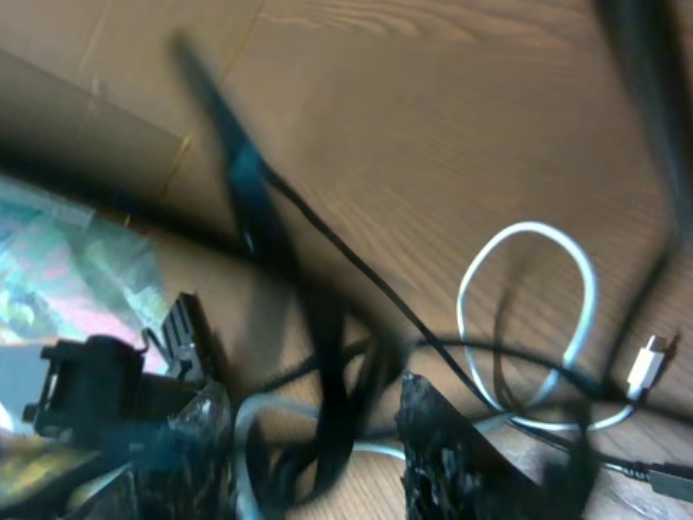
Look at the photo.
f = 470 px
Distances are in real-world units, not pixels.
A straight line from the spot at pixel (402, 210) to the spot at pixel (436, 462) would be 12 inches long.
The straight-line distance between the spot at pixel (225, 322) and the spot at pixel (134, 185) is 19 inches.
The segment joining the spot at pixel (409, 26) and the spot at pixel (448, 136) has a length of 6 inches.
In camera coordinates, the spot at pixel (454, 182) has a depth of 13 inches.
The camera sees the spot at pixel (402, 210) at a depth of 15 inches.
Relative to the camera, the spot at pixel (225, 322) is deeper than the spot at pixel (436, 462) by 18 inches.
